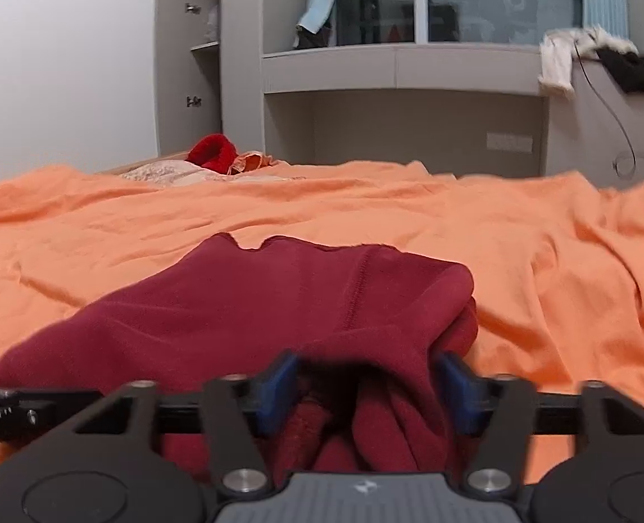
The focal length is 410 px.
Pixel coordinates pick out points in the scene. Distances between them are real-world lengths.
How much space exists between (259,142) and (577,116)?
163.8cm

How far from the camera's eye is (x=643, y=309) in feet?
0.829

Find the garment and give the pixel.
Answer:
(262, 307)

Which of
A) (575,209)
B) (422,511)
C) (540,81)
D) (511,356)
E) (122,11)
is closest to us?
(422,511)

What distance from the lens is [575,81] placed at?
1.417 metres

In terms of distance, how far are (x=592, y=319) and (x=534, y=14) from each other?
269.0 centimetres

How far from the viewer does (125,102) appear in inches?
77.91

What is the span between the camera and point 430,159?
2.409 meters

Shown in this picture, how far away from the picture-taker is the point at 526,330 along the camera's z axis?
0.883ft

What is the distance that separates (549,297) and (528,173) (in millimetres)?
2186

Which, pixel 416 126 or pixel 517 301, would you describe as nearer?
pixel 517 301

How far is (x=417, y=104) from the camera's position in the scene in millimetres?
2313

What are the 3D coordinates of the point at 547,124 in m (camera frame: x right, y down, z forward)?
(0.997, -0.621, 1.587)

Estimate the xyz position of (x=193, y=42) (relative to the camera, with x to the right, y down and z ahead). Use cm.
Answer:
(-84.3, -136.8, 227.1)

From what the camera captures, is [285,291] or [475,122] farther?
[475,122]

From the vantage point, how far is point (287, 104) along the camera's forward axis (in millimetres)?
2326

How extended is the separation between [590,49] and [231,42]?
186.5cm

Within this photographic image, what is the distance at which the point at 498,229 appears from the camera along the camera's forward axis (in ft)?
1.513
